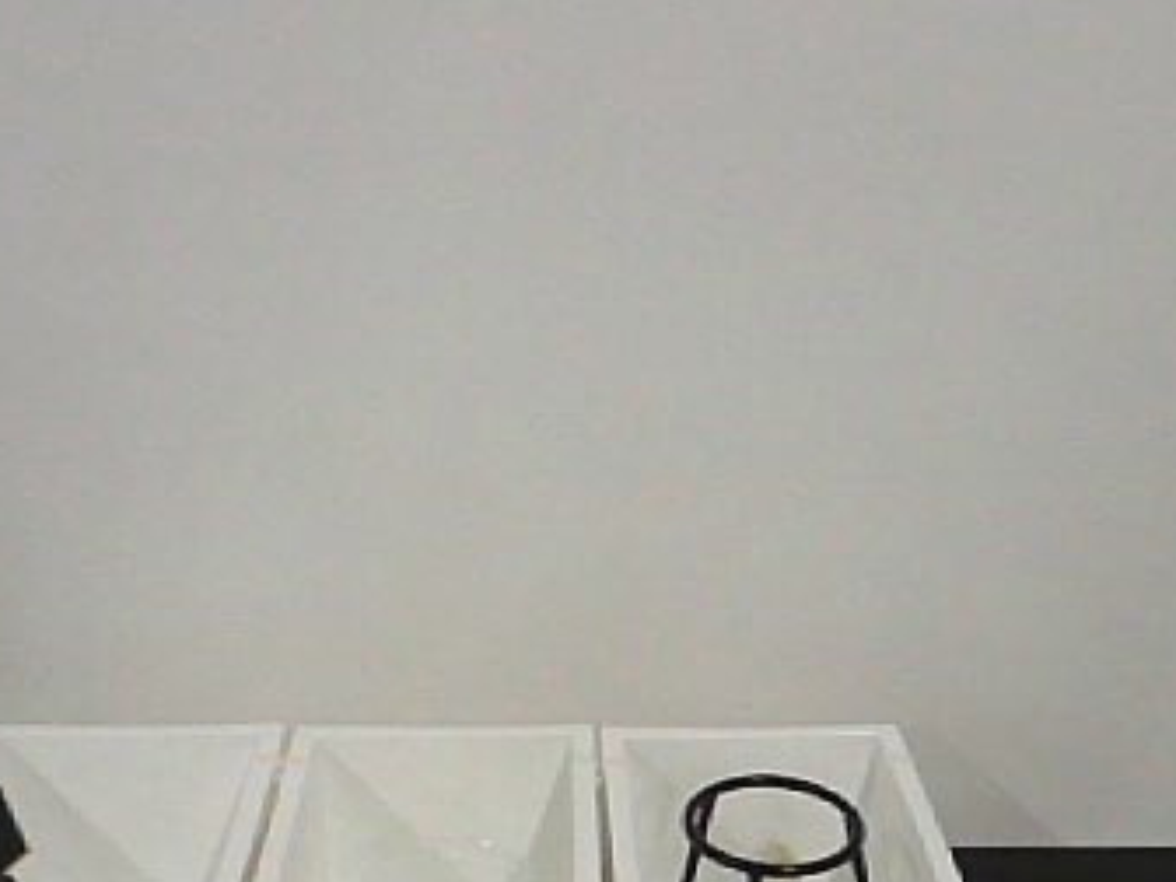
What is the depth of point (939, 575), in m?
0.92
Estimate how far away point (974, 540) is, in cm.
90.8
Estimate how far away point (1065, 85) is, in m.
0.82
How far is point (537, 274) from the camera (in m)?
0.86
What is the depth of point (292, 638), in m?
0.93
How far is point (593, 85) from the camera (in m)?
0.82
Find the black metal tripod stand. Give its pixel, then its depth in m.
(698, 813), 0.885 m
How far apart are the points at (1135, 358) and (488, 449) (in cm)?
33.4
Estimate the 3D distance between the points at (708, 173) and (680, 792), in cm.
30.8
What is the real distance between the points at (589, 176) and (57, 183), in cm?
25.8
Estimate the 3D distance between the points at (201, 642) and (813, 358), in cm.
35.7
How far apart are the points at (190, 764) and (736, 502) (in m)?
0.31
